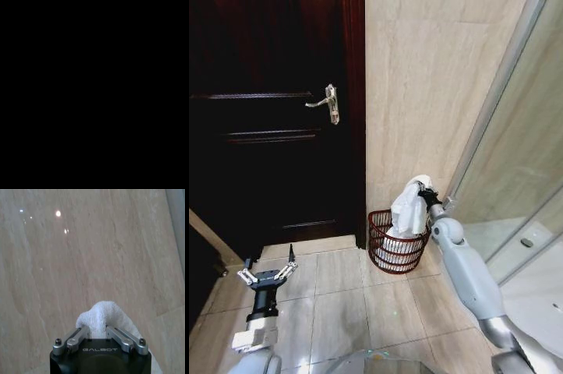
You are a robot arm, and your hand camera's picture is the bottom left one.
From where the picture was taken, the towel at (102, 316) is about 18.0 centimeters away.
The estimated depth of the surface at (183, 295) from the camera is 30.4 centimeters.
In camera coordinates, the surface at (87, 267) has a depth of 29.9 centimeters.
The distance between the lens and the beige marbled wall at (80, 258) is 29.8 centimeters.
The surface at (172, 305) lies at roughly 30.5 centimeters from the camera.
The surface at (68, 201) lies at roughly 29.5 centimeters from the camera.
